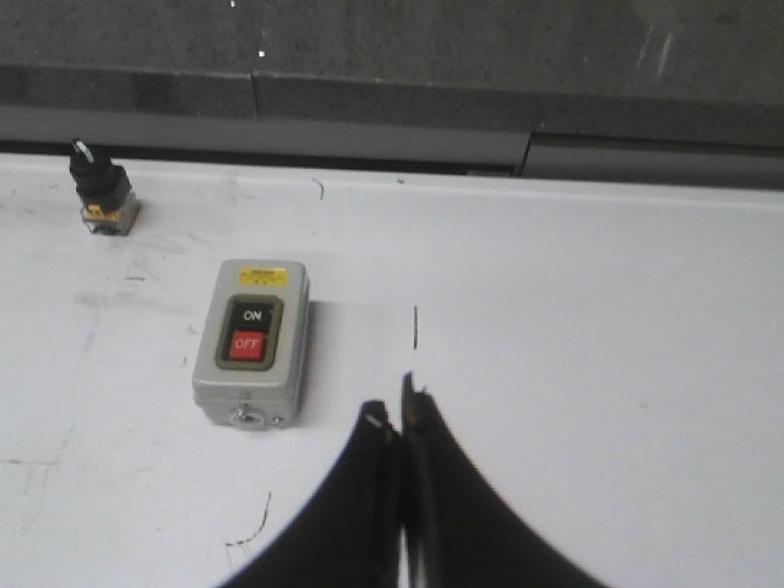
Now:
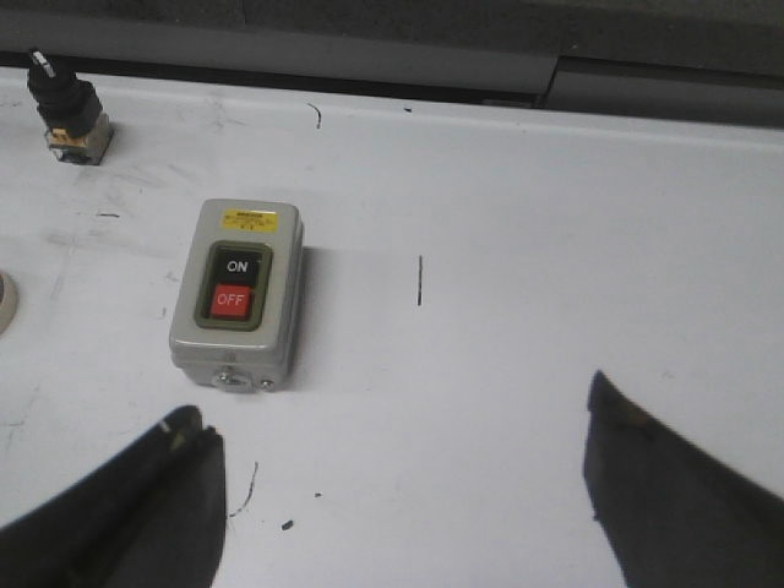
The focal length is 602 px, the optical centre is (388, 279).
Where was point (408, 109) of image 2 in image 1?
[401, 181]
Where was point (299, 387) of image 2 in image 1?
[307, 424]
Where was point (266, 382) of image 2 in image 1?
[278, 419]
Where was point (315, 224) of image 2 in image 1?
[319, 281]
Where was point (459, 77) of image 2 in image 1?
[445, 153]
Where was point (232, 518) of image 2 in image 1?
[248, 543]
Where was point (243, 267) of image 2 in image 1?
[257, 316]
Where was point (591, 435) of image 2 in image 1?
on the gripper
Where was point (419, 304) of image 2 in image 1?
[415, 348]
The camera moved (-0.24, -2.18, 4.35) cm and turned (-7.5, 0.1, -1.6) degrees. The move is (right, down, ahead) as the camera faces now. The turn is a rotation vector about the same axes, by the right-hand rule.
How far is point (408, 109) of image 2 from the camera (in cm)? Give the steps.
Match in image 1: (401, 181)
Lens distortion: small
With the camera's turn undone = (401, 181) rotated by (7.5, -0.1, 1.6) degrees = (404, 98)
Shift in y = 98 - 109 = -11 px
Pixels from centre = 98 - 279 = -181 px
Depth = (focal length * move down - pixels from centre * move ahead) / shift = (602 * (-2.18) - (-181) * 4.35) / (-11) = (-1312.36 - (-787.35)) / (-11) = -525.01 / (-11) = 47.7 cm
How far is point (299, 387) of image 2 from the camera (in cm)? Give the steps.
Match in image 1: (307, 424)
Lens distortion: small
With the camera's turn undone = (307, 424) rotated by (7.5, -0.1, 1.6) degrees = (305, 340)
Shift in y = 340 - 387 = -47 px
Pixels from centre = 340 - 279 = 61 px
Depth = (focal length * move down - pixels from centre * move ahead) / shift = (602 * (-2.18) - 61 * 4.35) / (-47) = (-1312.36 - 265.35) / (-47) = -1577.71 / (-47) = 33.6 cm
